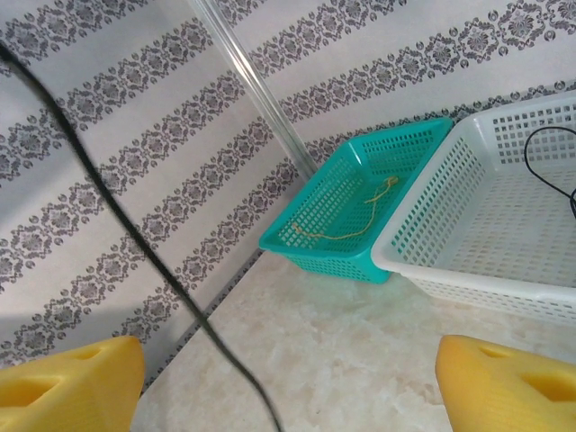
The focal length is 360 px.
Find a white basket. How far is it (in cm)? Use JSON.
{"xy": [481, 234], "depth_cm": 51.2}
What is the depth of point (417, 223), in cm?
50.4
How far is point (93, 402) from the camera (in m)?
0.071
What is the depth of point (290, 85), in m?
0.859
